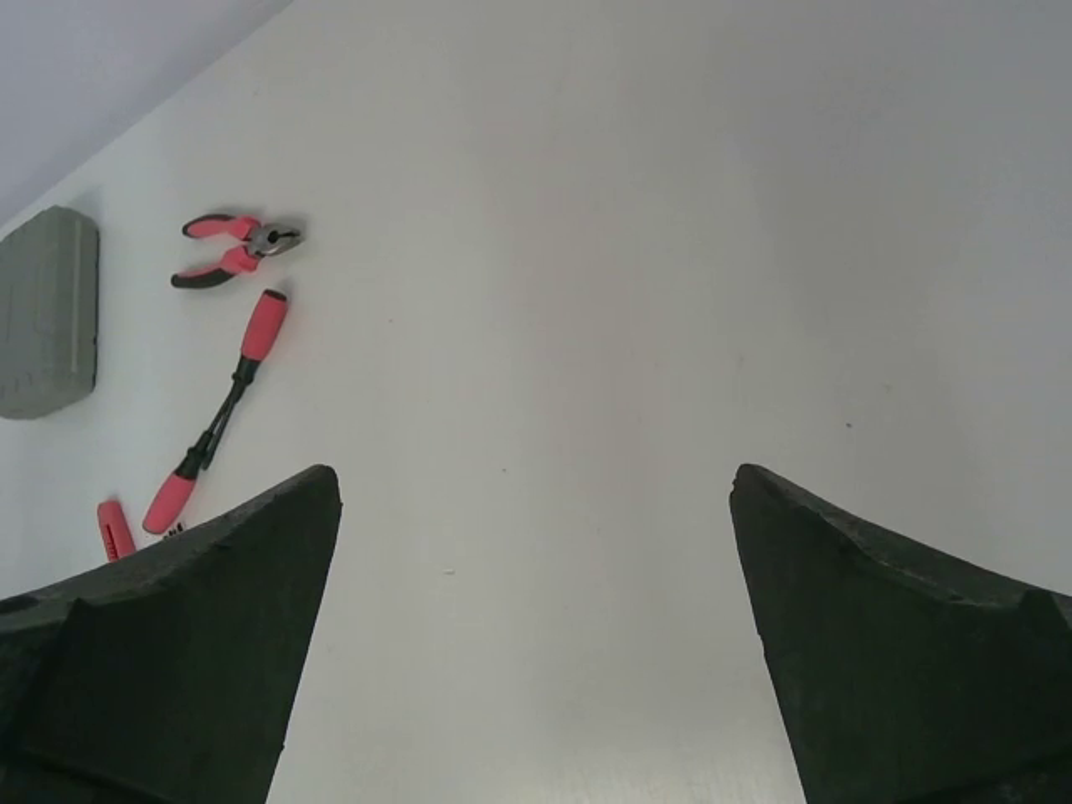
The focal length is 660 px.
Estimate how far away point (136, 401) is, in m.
0.607
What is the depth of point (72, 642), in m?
0.064
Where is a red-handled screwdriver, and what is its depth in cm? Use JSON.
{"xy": [265, 322], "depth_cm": 51.1}
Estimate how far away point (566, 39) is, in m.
0.433
